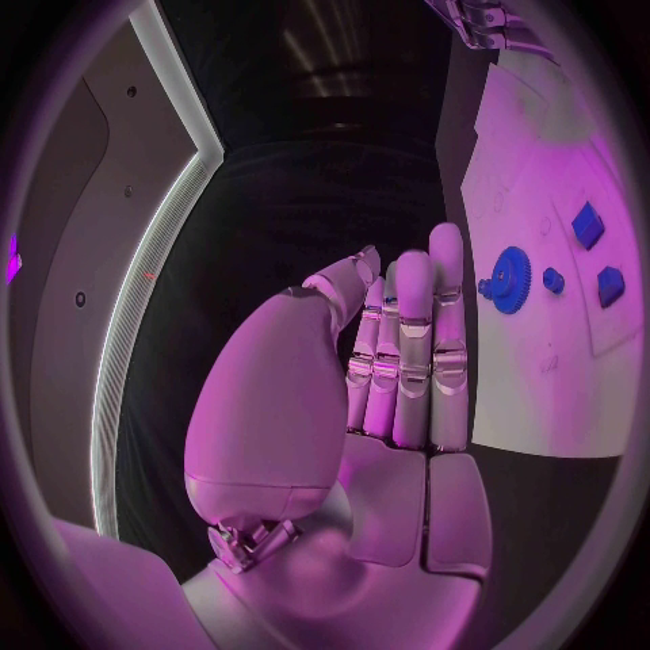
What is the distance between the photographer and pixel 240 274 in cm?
82.6

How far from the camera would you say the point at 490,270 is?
189 mm

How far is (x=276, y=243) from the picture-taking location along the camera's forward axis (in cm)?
83.4

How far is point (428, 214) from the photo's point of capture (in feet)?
2.385

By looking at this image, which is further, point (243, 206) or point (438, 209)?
point (243, 206)

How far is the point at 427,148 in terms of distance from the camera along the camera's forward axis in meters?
0.853

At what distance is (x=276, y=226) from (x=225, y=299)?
15.27 inches

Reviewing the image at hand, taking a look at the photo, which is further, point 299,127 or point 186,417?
point 299,127

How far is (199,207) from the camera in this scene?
113.8 cm

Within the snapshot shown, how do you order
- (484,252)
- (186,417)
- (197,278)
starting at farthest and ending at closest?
1. (197,278)
2. (186,417)
3. (484,252)

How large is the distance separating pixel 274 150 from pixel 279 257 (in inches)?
36.18

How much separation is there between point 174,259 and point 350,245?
1.226 m

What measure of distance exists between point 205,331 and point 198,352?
0.092 meters

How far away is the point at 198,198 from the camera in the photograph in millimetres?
1203

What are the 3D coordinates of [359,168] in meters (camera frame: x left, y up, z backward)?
(-0.180, 0.710, -0.893)

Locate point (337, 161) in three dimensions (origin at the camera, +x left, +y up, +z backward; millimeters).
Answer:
(-61, 788, -945)

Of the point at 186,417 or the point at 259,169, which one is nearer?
the point at 186,417

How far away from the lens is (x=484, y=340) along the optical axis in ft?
0.644

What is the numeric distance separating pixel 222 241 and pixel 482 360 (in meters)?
1.184

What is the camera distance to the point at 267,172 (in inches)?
41.66

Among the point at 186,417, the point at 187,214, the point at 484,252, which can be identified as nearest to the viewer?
the point at 484,252

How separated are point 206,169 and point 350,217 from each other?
1494 mm

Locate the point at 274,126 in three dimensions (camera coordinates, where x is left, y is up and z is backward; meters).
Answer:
(0.437, 1.301, -1.136)
